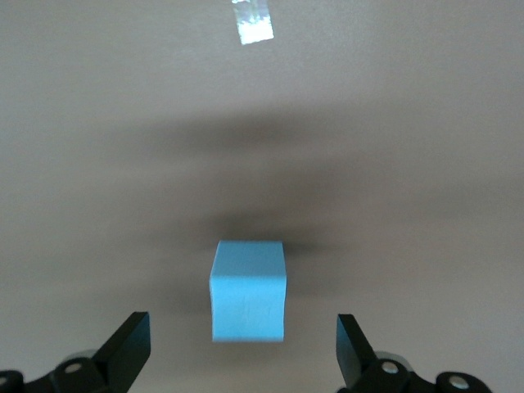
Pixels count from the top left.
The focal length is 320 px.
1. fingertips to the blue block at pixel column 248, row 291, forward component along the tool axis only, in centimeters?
8.4 cm
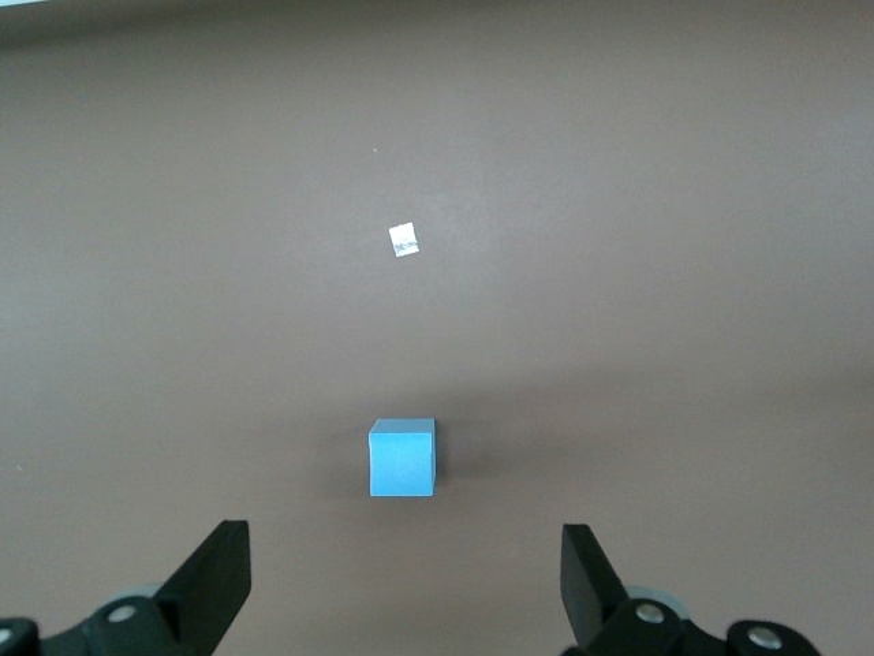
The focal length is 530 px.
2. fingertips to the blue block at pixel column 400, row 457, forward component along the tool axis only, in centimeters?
32.6 cm
